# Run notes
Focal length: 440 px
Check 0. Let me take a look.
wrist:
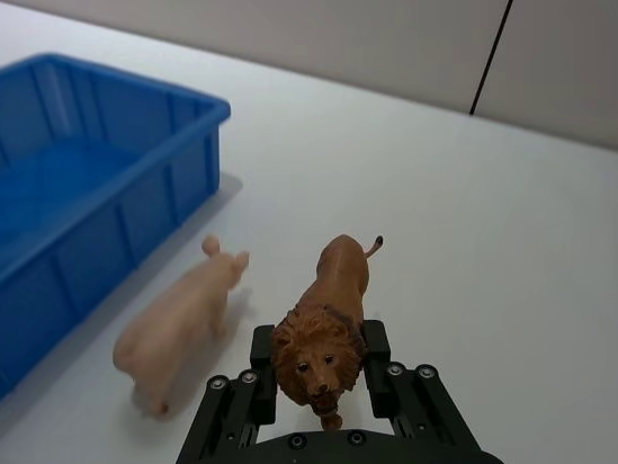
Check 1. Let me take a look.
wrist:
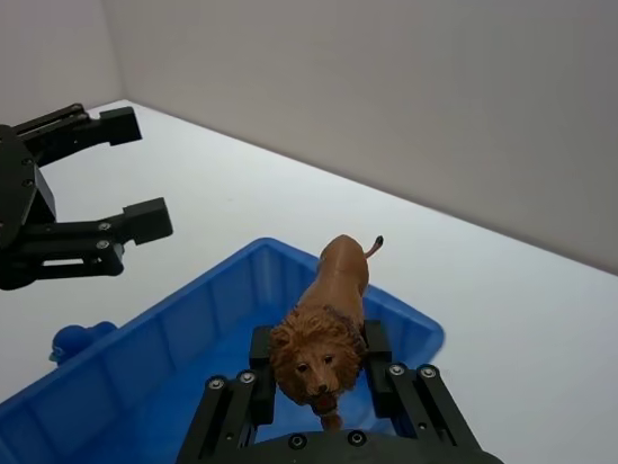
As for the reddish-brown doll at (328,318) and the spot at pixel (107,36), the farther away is the spot at pixel (107,36).
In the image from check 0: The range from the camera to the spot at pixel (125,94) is 34.6 cm.
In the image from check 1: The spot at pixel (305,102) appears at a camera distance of 60.9 cm.
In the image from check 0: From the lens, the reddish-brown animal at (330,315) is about 16.0 cm away.
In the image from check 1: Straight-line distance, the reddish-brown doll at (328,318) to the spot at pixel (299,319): 1.0 cm.
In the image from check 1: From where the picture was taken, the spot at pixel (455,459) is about 10.5 cm away.
